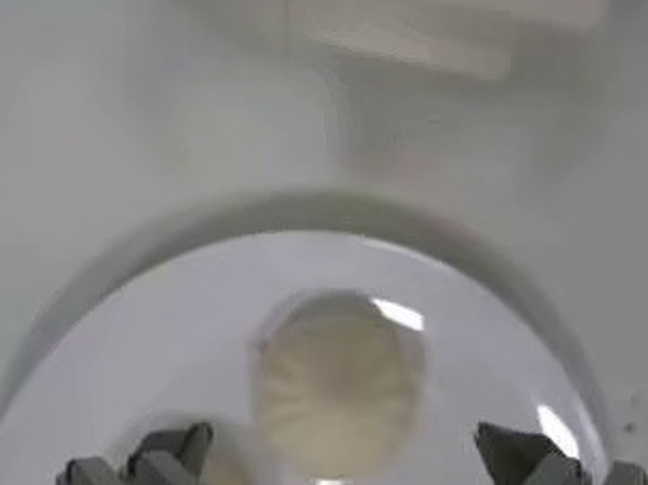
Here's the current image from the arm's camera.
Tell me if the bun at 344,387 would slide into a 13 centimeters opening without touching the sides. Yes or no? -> yes
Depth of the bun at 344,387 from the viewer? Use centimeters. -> 33.5 centimeters or so.
